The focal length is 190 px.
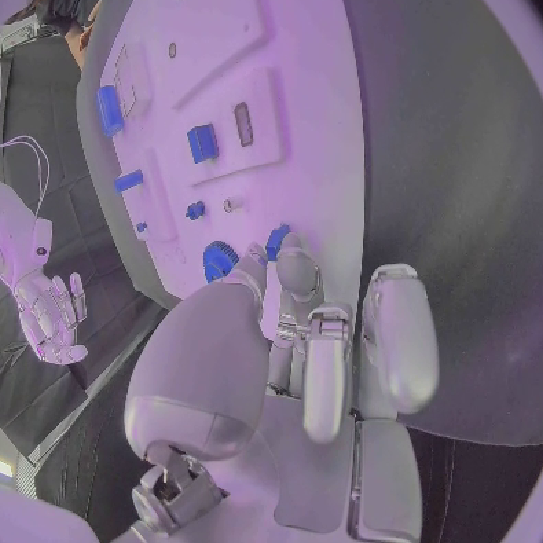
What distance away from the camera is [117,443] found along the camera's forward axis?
1.669ft

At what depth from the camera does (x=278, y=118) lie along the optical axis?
0.108 metres

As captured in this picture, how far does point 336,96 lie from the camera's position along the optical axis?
0.294 feet

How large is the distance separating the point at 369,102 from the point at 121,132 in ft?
1.146

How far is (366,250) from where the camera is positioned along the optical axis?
12.5cm

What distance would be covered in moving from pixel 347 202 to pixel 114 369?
1.397 m

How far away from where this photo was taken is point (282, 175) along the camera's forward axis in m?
0.130

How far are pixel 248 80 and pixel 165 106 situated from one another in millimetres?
117

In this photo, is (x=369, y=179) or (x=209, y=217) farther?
(x=209, y=217)

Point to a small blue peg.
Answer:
(276, 239)

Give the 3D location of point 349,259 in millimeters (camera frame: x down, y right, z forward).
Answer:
(-8, 57, 130)

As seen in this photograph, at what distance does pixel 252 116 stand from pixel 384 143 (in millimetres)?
86

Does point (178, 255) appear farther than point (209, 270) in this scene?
Yes

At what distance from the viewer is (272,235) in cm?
13.9

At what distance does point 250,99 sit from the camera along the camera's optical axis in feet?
0.350

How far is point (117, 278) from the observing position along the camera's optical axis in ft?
3.137

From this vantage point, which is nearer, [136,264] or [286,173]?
[286,173]

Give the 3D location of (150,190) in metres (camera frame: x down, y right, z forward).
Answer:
(-0.094, -0.166, 0.217)
